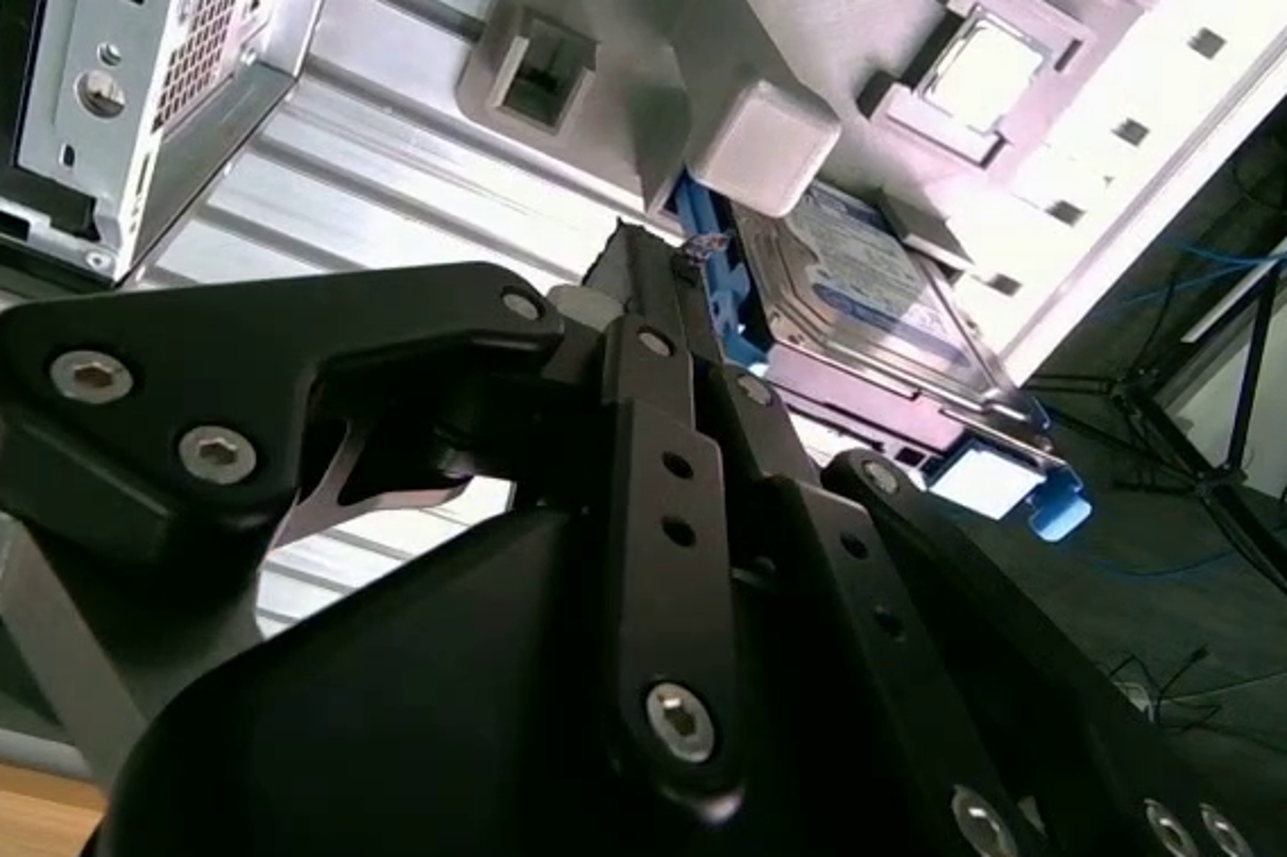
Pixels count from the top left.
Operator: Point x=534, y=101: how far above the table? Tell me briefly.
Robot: It's 0.032 metres up.
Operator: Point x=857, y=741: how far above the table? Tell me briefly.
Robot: Its height is 0.300 metres.
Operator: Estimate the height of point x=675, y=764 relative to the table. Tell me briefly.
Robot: It's 0.308 metres up.
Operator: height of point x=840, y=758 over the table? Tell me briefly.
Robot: Its height is 0.300 metres.
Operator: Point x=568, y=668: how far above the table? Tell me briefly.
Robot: It's 0.297 metres up.
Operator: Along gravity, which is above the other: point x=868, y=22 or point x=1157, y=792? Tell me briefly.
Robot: It's point x=1157, y=792.
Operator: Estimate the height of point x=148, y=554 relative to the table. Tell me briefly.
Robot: Its height is 0.296 metres.
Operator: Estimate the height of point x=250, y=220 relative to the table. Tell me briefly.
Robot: It's 0.000 metres up.
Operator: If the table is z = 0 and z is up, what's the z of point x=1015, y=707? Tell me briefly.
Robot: Its height is 0.285 metres.
